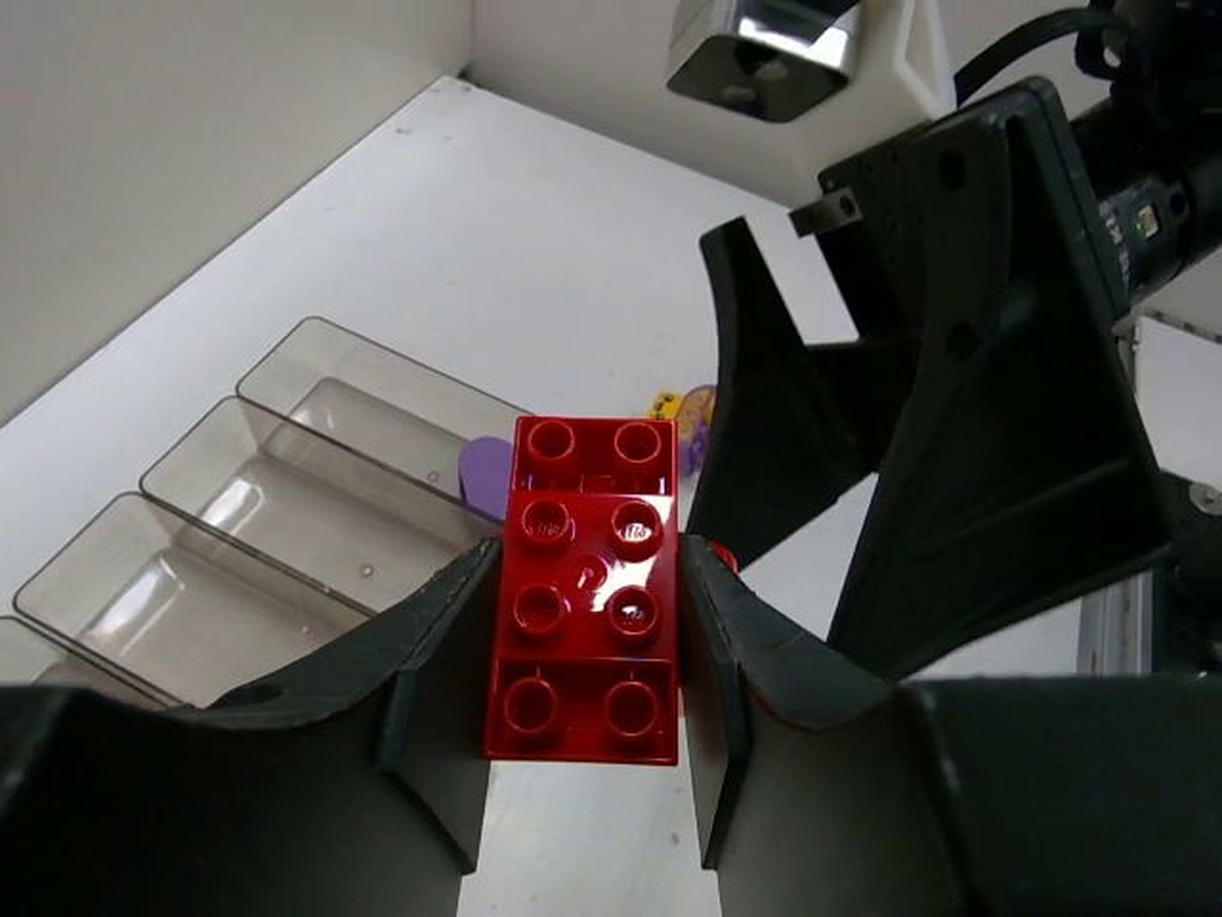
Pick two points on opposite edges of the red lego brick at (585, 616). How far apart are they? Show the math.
Real span ≈ 5.9 cm
Edge pixels: (580, 759), (593, 419)
Apparent span = √((593 - 580)² + (759 - 419)²) = 340 px
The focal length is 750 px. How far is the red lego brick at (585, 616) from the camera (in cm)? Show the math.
Distance = focal length · real span / apparent span = 750 · 5.9 / 340 = 13.0 cm
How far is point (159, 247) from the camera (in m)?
0.540
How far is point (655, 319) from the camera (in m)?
0.616
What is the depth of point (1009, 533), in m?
0.161
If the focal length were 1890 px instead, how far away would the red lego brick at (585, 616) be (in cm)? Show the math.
Distance = focal length · real span / apparent span = 1890 · 5.9 / 340 = 32.8 cm
